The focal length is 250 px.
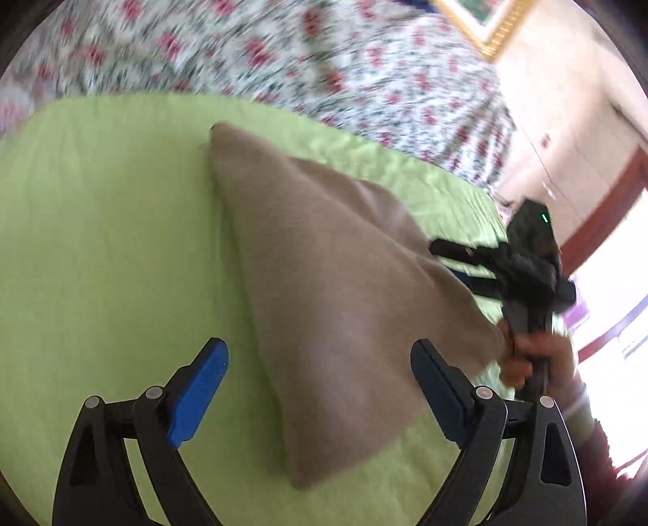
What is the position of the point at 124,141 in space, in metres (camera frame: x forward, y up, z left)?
(0.206, 0.161, 0.241)

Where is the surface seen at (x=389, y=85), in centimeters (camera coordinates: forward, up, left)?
(37.7, 36.7, -13.6)

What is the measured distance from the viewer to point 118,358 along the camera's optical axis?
4.70 inches

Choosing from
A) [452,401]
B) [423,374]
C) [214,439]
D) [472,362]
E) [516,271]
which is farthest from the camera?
[472,362]

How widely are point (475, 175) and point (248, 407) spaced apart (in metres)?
0.835

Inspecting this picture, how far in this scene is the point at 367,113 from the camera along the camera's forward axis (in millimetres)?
421

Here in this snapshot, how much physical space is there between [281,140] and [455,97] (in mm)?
480

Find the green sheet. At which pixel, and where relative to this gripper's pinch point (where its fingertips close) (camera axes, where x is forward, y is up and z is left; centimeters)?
(105, 242), offset (2.3, 6.0, 18.2)

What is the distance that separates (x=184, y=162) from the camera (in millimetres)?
236

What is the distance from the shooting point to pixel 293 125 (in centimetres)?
37.5

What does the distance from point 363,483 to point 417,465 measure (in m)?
0.064

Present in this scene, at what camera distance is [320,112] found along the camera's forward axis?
400 millimetres

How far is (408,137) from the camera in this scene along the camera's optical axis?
500 mm

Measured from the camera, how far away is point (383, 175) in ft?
1.387

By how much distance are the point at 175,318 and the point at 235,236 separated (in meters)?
0.095

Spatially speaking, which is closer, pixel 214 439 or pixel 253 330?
pixel 214 439

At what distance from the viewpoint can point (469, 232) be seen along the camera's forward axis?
47.6 cm

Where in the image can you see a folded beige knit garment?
(332,291)

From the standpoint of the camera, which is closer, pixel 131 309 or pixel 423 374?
pixel 423 374
